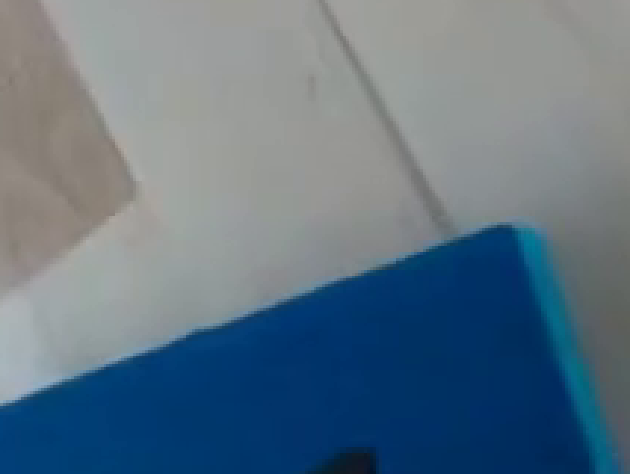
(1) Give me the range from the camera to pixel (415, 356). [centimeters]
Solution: Somewhere near 12.9cm.
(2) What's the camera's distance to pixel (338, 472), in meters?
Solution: That's 0.098m.
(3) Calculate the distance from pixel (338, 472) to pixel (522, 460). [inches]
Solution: Around 1.4in, point to point.
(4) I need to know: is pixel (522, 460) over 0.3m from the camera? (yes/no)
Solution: no
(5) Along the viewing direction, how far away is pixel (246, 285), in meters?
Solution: Somewhere near 0.158m.
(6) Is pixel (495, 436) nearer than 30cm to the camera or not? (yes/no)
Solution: yes
